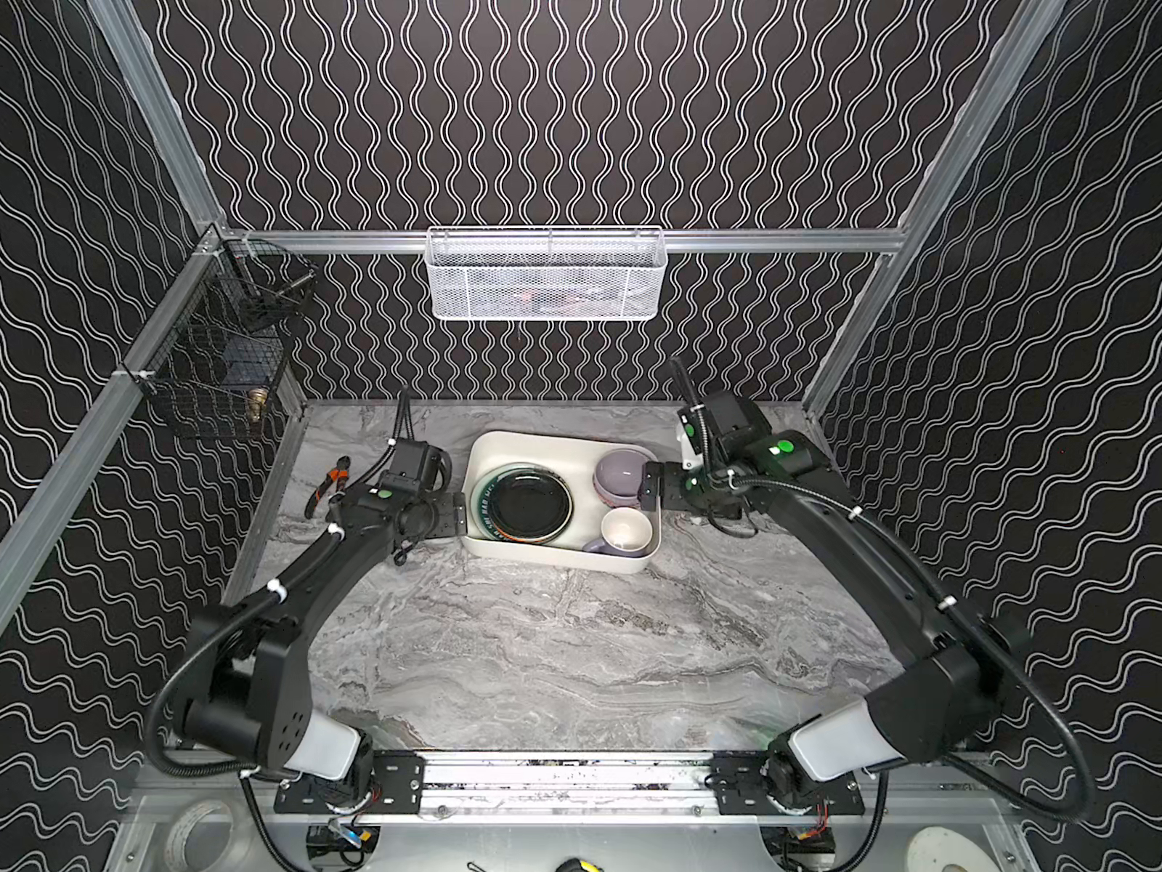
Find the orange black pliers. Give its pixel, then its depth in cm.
(343, 461), 111.2 cm
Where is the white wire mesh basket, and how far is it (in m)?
(612, 279), 0.963 m
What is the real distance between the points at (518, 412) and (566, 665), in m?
0.567
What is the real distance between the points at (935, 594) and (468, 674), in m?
0.638
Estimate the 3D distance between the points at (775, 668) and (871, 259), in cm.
74.7
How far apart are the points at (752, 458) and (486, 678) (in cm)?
54.8
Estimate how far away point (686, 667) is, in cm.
86.9
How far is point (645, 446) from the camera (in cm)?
105.6
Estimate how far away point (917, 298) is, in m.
0.941
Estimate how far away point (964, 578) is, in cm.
81.5
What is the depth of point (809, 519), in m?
0.513
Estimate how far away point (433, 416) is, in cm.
120.7
